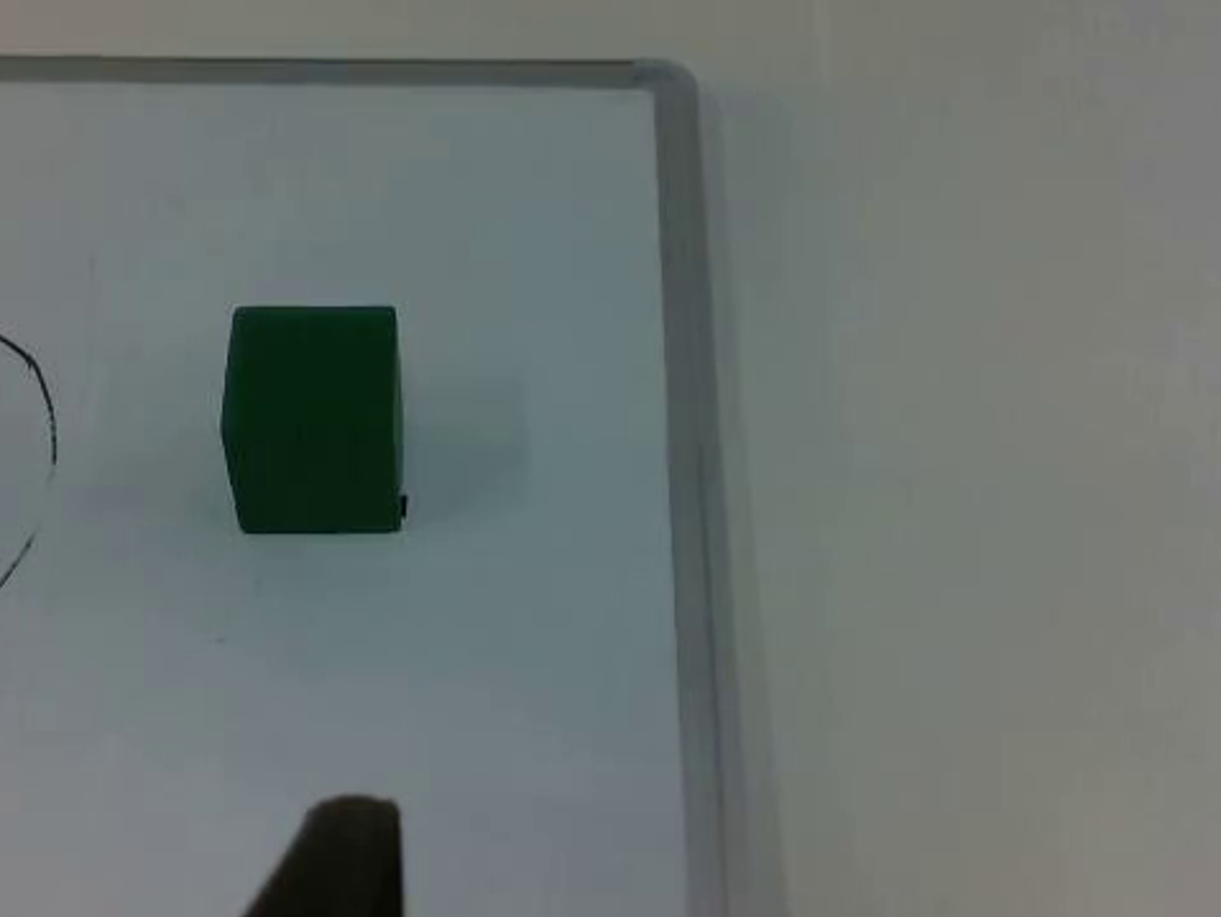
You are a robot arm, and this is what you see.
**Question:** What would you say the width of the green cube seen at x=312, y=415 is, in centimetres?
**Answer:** 5.0

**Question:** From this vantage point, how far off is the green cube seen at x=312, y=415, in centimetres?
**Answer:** 43.0

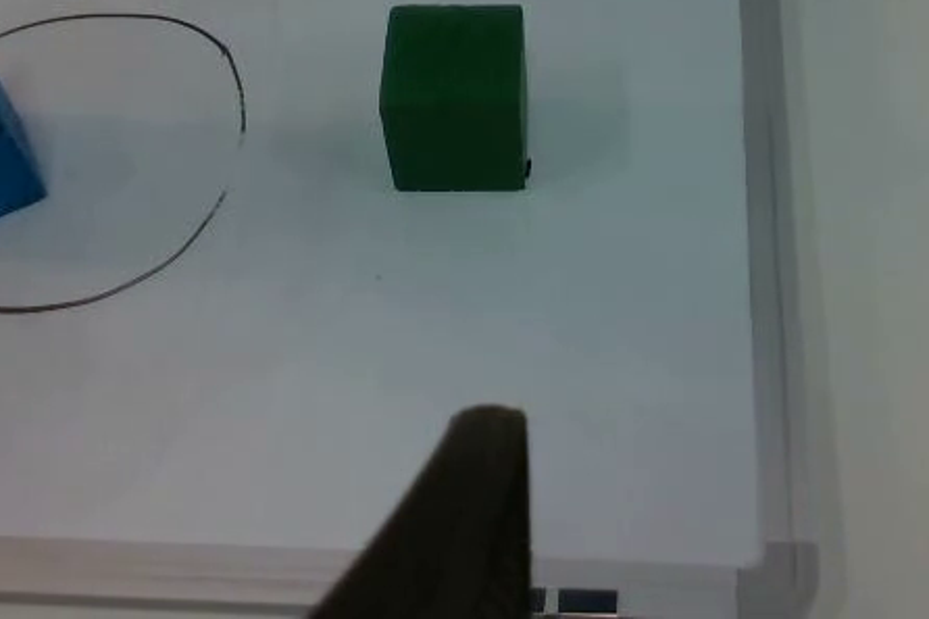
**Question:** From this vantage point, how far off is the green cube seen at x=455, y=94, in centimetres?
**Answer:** 43.0

